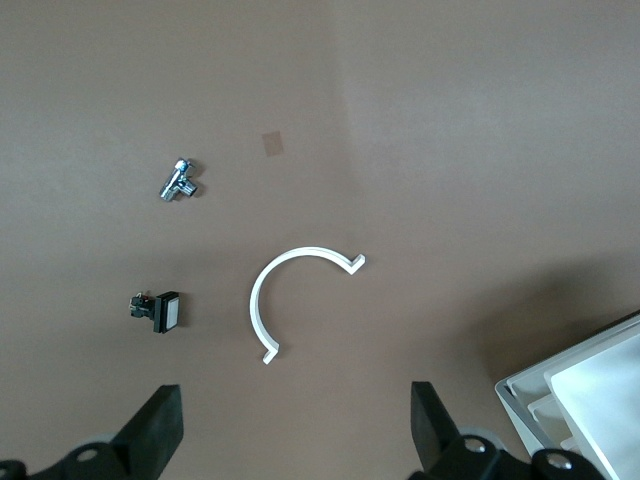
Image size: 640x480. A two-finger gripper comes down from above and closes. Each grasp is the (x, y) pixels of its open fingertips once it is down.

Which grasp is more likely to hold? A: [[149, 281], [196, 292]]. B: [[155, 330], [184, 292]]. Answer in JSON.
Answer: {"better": "B", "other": "slips"}

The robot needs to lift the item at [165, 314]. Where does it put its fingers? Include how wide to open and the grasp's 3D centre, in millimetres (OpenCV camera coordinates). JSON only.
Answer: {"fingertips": [[164, 283], [171, 337]], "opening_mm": 79, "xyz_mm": [-216, 92, 538]}

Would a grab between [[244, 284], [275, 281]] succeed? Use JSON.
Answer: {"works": true}

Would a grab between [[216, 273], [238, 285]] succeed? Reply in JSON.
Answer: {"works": false, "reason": "misses"}

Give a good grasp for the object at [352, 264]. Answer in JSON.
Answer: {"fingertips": [[260, 261], [277, 276]]}

